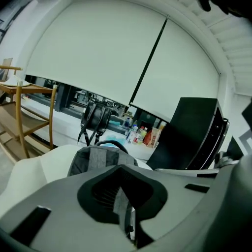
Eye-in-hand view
Q1. Not the pixel distance, the real one: how far is pixel <54, 104> from pixel <135, 147>?
A1. about 109.1 centimeters

Q2. Not the pixel distance, the real one: how far is pixel <62, 131> from pixel <54, 153>?
A2. about 43.2 centimeters

Q3. Not the pixel distance, the real one: how far is pixel <96, 78> from pixel <128, 92>?
A3. about 36.2 centimeters

Q4. Which has the larger depth value, pixel <62, 131> or pixel <54, 153>?
A4. pixel <62, 131>

Q5. Which is closest to the camera between pixel <96, 78> and pixel <70, 151>?
A5. pixel <70, 151>

Q6. How far from the camera would you say pixel <54, 104> is?
A6. about 67.0 centimeters

